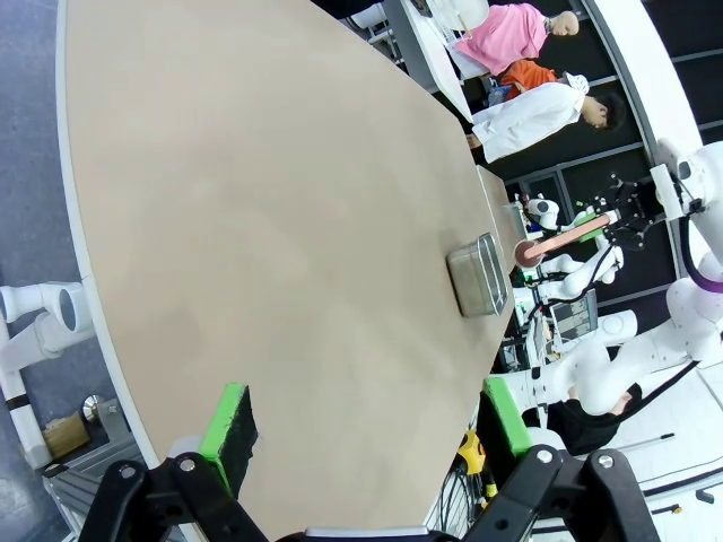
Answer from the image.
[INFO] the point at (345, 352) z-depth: 313 mm
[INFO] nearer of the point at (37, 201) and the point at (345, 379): the point at (345, 379)
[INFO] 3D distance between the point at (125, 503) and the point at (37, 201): 1131 mm
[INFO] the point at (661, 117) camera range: 3140 mm
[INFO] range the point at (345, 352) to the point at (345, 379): 21 mm
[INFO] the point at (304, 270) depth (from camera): 295 mm
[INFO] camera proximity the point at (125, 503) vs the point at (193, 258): the point at (125, 503)
